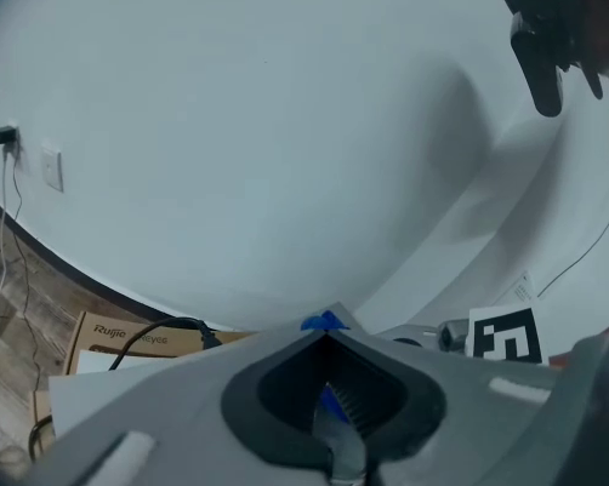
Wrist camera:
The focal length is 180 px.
(1) At which pixel can you see a white wall, and how far away, in metres?
Solution: [238, 109], 0.214 m
(2) What's the depth to the spot at pixel [200, 147] (metres)?
Solution: About 0.239 m
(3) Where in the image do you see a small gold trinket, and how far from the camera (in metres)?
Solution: I can't spot any small gold trinket.
